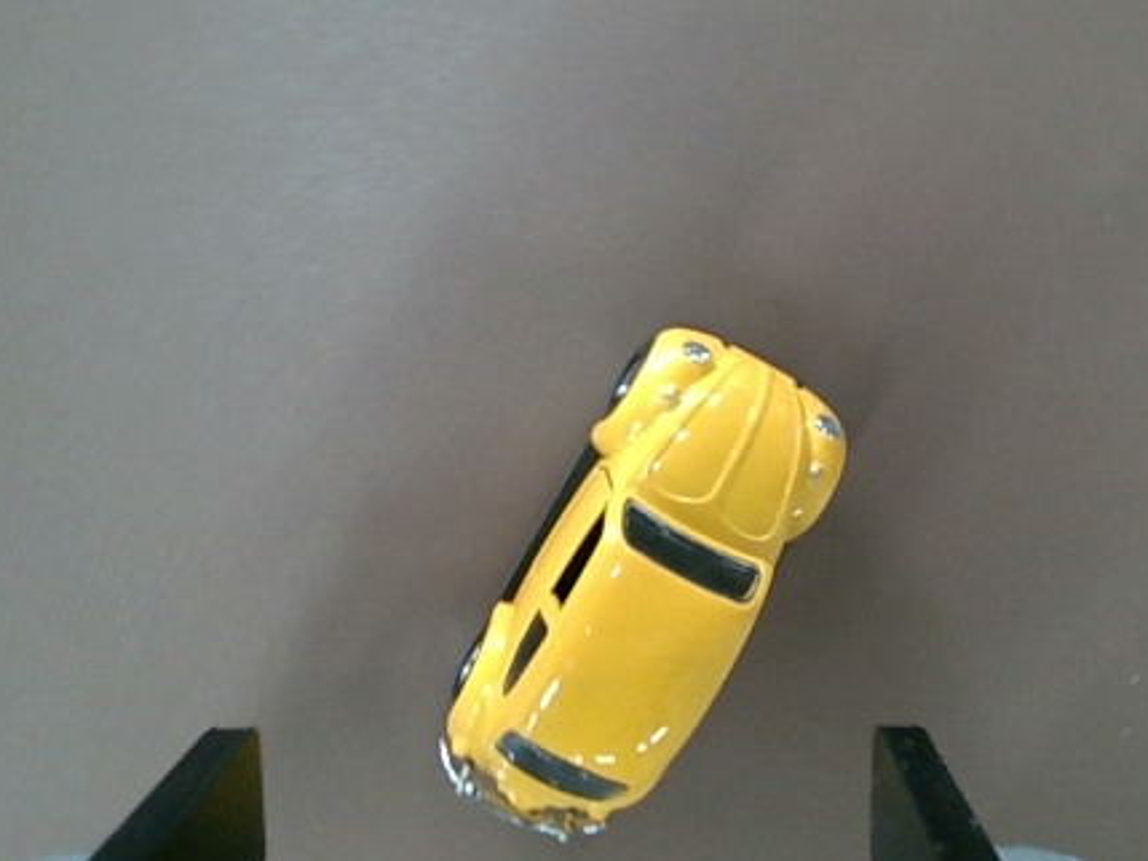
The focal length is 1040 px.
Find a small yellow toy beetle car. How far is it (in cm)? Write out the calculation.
Position in the image: (713, 461)
Opposite edges: (513, 819), (766, 363)
Size in pixels = sqrt((766 - 513)^2 + (819 - 363)^2) = 521 px
Actual size: about 10.7 cm
Depth = focal length * actual size / size in pixels = 1040 * 10.7 / 521 = 21.4 cm
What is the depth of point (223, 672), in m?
0.222
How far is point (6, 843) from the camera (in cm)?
22.2
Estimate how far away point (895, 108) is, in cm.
21.9
